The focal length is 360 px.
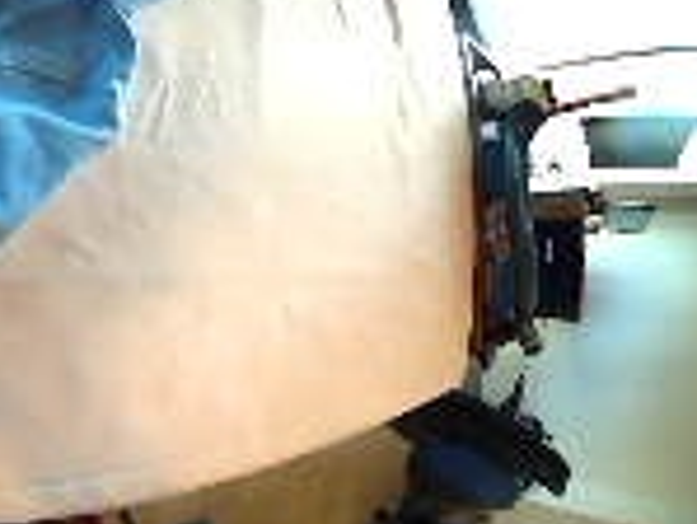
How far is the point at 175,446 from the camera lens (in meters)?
0.18

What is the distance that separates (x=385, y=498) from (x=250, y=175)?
2062mm

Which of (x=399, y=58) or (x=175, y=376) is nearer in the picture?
(x=175, y=376)

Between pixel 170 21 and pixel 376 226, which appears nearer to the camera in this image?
pixel 170 21

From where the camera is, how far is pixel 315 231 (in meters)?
0.26

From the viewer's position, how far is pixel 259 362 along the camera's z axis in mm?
222

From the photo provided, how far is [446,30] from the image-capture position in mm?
484

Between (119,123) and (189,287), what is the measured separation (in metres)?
0.10

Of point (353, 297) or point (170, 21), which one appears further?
point (353, 297)

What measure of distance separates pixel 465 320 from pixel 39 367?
0.46 meters

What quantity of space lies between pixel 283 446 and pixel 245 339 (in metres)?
0.09

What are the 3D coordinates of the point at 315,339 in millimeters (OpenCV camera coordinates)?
(-22, 56, 260)

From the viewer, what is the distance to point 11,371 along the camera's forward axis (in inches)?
4.39

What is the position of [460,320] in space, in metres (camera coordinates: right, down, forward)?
(0.144, 0.072, 0.467)

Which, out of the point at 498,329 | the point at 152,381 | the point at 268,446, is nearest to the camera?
the point at 152,381

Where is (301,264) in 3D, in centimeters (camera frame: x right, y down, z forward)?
(-3.1, 0.2, 24.9)

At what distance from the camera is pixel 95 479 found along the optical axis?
14.1 centimetres

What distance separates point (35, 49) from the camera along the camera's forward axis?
0.348 feet

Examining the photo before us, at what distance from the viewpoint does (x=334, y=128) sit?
277mm

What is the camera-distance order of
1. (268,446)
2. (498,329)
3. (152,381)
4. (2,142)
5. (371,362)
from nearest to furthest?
(2,142) → (152,381) → (268,446) → (371,362) → (498,329)

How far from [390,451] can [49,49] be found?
1991mm

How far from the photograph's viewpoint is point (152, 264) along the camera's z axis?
0.17 meters

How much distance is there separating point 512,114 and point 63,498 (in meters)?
0.72
